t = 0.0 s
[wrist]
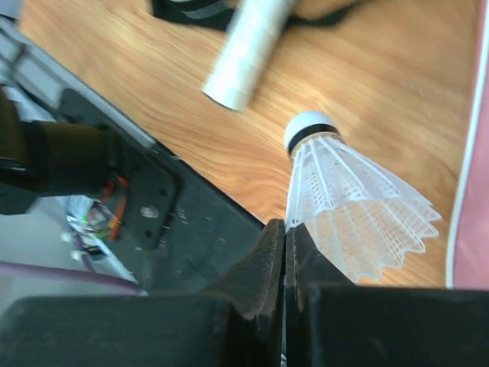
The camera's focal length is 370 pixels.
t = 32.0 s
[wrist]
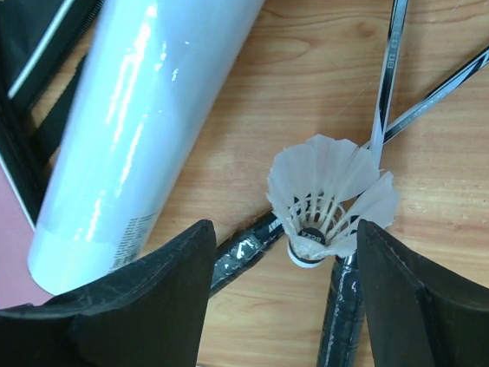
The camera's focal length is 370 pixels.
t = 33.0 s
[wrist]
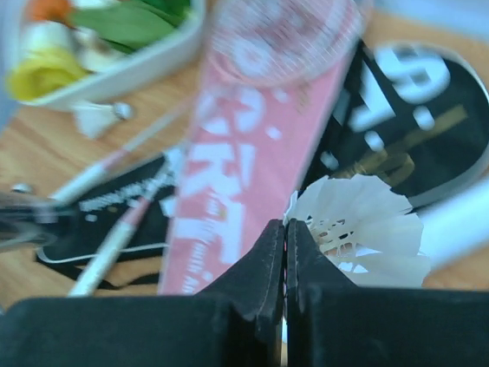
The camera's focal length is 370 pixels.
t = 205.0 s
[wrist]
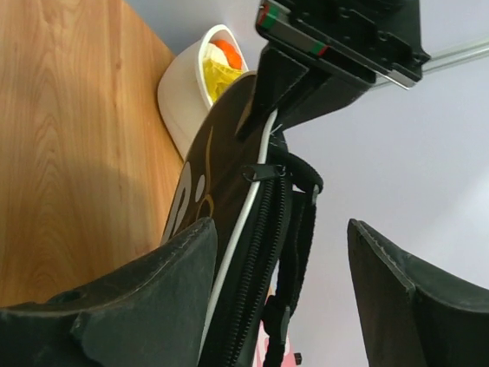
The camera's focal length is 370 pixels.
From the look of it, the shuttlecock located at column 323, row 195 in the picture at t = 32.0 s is one hundred eighty-three millimetres from the camera.
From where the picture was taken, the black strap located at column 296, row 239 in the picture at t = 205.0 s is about one hundred seventy-seven millimetres away.
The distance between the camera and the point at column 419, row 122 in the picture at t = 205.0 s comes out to seven hundred sixty-six millimetres.
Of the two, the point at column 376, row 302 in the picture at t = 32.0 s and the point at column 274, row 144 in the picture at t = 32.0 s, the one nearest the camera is the point at column 376, row 302 in the picture at t = 32.0 s.
